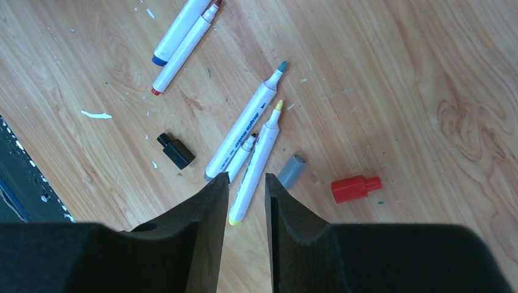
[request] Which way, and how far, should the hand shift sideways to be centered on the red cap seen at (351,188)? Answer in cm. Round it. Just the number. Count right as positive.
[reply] 7
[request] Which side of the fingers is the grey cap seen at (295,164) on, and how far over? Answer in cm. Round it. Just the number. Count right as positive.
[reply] 3
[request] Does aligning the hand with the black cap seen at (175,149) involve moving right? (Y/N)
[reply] N
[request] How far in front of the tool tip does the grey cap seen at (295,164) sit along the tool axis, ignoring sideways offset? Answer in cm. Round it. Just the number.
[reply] 3
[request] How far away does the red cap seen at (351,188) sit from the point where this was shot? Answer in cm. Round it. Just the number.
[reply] 19
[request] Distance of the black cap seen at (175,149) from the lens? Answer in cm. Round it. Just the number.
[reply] 21
